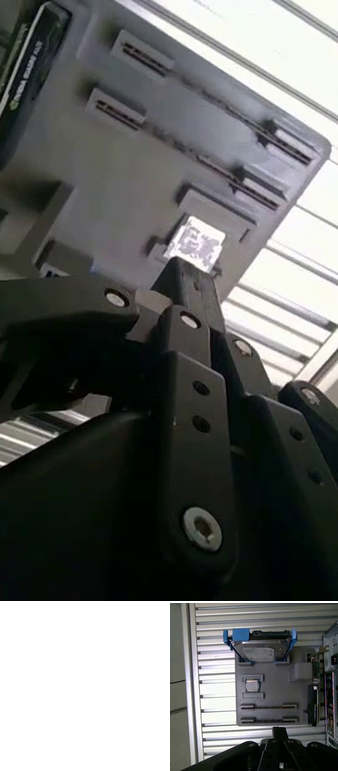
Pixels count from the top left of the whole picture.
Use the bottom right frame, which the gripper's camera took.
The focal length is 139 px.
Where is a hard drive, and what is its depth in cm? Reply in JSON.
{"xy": [259, 652], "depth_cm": 27.2}
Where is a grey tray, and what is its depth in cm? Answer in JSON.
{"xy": [272, 687], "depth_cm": 36.8}
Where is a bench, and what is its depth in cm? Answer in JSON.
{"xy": [213, 634], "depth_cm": 37.4}
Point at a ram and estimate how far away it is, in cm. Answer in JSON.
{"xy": [267, 707], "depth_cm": 36.6}
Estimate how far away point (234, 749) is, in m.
0.100
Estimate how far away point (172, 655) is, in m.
1.193
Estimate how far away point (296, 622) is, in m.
0.376
